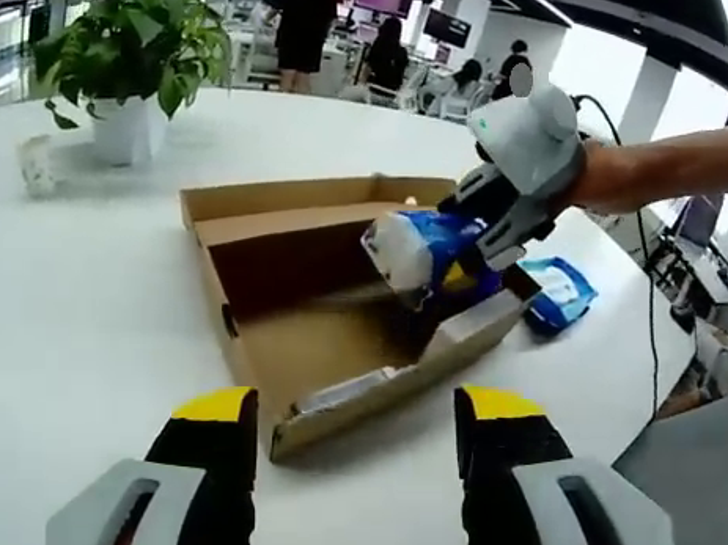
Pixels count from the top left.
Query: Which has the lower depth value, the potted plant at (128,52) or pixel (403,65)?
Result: The potted plant at (128,52).
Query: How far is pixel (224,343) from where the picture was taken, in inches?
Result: 10.1 in.
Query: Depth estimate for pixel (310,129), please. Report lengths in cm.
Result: 73.9 cm.
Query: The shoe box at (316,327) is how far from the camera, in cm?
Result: 32.0 cm.
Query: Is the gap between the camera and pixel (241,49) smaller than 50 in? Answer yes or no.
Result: No.
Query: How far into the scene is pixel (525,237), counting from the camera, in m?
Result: 0.243 m.
